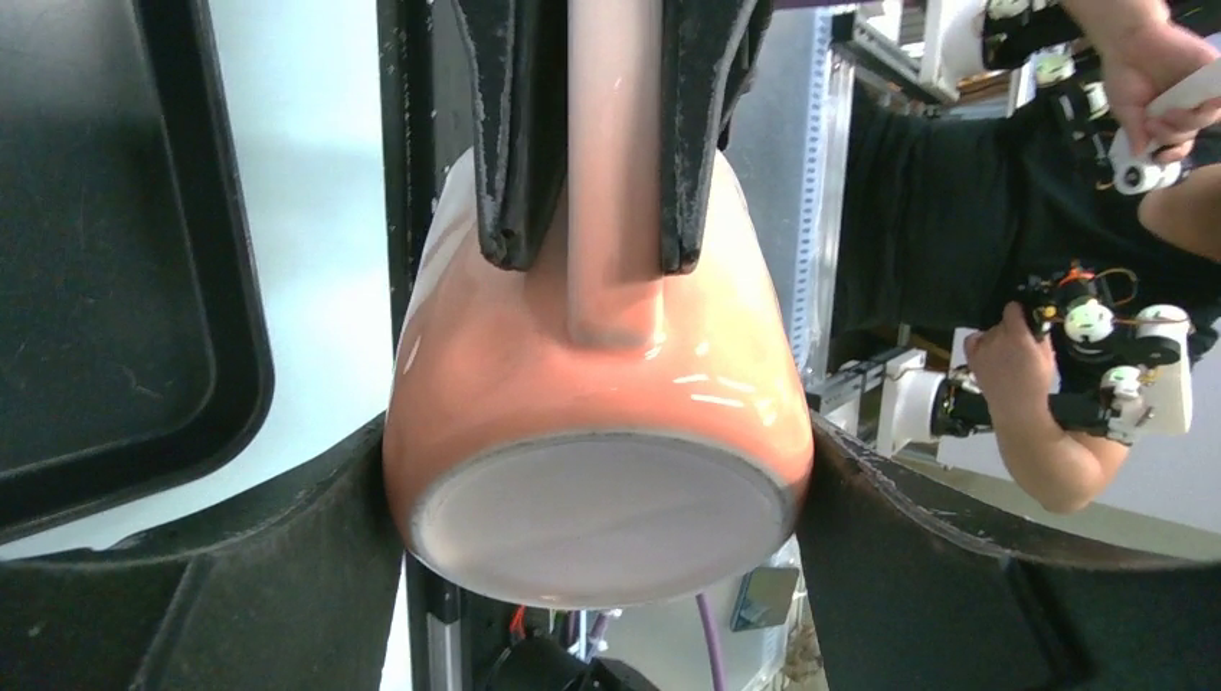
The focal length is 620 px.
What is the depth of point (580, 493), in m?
0.102
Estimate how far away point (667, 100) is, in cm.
8.7
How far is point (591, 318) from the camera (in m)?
0.090
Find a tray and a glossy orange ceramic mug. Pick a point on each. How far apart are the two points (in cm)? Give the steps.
Tray: pixel (133, 334), depth ≈ 23.8 cm
Glossy orange ceramic mug: pixel (599, 446), depth ≈ 9.3 cm
Offset in the image plane ≈ 18.6 cm
Depth offset = 23.8 − 9.3 = 14.5 cm
Straight-line distance = √(offset in the image plane² + depth offset²) = √(18.6² + 14.5²) = 23.6 cm
